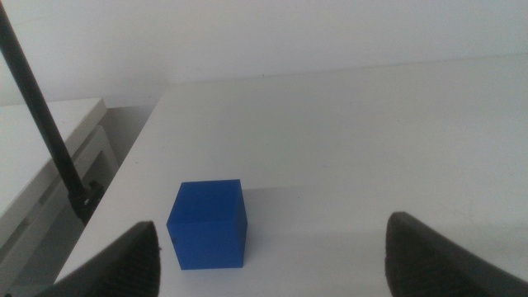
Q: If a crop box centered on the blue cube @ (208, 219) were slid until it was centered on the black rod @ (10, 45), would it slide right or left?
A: left
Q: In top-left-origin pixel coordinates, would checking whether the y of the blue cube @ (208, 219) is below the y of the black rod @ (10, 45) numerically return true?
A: no
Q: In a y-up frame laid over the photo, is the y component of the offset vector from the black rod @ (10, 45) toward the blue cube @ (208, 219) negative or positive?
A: negative
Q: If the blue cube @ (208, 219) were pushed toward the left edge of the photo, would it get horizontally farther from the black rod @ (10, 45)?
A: no
